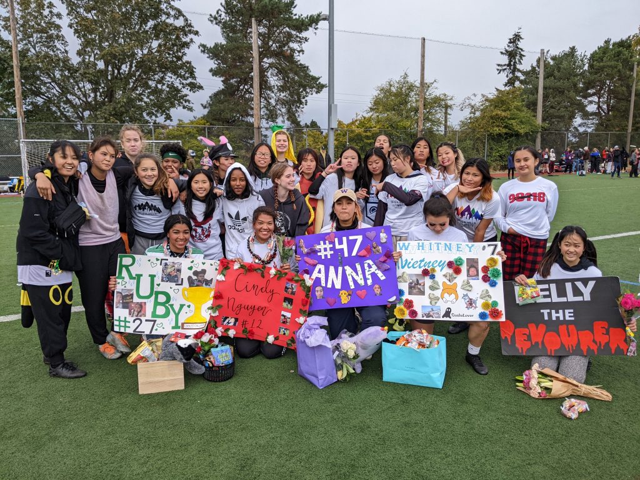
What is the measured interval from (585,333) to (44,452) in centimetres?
407

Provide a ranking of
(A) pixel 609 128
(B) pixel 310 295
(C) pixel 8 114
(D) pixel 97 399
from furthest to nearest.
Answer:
1. (A) pixel 609 128
2. (C) pixel 8 114
3. (B) pixel 310 295
4. (D) pixel 97 399

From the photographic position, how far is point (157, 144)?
747 inches

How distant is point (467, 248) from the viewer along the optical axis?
3.81 m

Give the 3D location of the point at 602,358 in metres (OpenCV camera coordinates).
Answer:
(2.59, 1.09, 3.94)

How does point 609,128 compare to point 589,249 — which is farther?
point 609,128

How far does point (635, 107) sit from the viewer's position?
46.4 m

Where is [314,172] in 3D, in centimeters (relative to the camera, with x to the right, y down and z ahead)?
(-7, -83, 532)

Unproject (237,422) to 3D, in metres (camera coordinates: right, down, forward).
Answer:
(-0.58, 1.27, 3.00)

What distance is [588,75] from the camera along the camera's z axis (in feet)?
163

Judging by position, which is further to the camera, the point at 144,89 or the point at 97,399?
the point at 144,89

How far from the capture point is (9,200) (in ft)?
52.0

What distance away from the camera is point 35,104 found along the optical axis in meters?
25.1

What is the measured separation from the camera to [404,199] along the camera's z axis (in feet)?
14.0

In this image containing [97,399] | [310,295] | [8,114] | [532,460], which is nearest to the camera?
[532,460]

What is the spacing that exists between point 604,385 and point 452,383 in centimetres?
121

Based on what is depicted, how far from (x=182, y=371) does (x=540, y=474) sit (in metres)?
2.58

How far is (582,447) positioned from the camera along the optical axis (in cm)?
270

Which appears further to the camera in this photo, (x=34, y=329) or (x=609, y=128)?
(x=609, y=128)

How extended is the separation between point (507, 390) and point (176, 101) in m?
29.3

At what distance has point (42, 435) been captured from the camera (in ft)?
9.43

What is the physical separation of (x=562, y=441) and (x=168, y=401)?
277 cm

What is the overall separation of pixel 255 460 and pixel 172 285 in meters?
1.93
